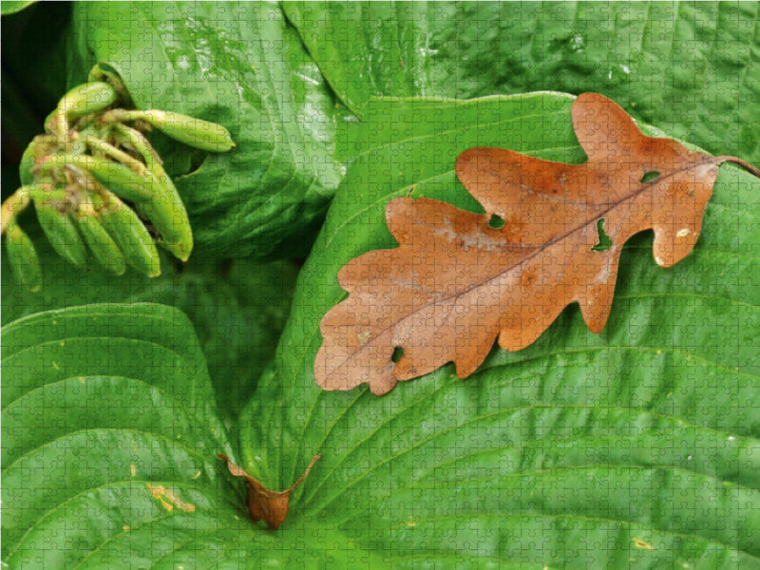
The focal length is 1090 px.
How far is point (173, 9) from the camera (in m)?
0.27
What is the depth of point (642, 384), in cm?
24.2
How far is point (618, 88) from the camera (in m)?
0.30
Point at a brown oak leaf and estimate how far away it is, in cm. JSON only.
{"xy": [516, 256], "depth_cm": 25.5}
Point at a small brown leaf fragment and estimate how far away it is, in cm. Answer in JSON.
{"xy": [266, 497], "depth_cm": 26.3}
